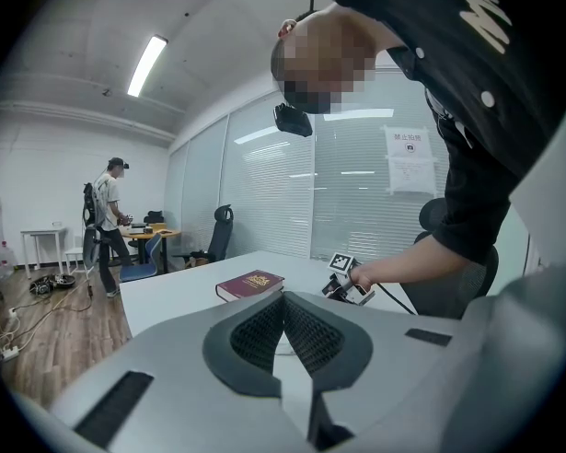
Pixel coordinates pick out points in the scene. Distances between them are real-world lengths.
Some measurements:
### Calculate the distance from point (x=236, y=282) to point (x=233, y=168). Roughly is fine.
The distance from point (x=236, y=282) to point (x=233, y=168) is 130 cm.

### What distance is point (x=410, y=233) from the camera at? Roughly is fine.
The distance from the camera to point (x=410, y=233) comes out to 70 cm.

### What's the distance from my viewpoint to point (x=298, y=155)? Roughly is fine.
In this image, the depth of point (x=298, y=155) is roughly 103 cm.

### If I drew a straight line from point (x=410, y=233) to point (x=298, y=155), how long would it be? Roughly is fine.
The direct distance between point (x=410, y=233) and point (x=298, y=155) works out to 98 cm.

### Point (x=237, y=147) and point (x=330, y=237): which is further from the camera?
Measured from the camera, the farther of point (x=237, y=147) and point (x=330, y=237) is point (x=237, y=147).

